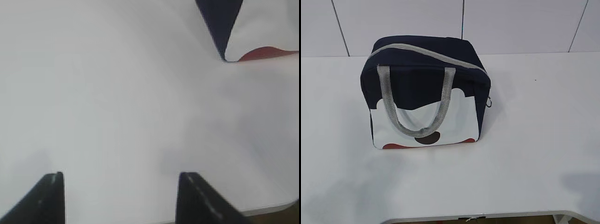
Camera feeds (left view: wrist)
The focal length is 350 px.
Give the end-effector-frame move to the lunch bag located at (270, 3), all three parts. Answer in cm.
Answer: Right by 14.9 centimeters, up by 4.1 centimeters, forward by 25.8 centimeters.
